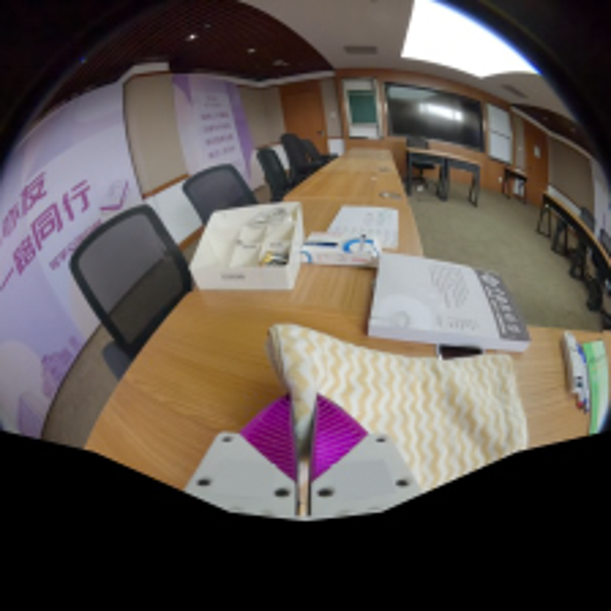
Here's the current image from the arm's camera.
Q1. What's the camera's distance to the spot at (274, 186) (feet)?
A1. 5.2 ft

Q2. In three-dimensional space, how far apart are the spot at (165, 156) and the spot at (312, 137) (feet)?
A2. 12.0 ft

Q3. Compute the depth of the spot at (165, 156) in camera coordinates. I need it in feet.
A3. 6.5 ft

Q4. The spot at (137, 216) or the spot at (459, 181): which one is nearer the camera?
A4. the spot at (137, 216)

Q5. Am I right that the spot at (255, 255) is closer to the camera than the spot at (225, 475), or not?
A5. no

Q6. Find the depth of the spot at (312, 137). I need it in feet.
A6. 14.6 ft

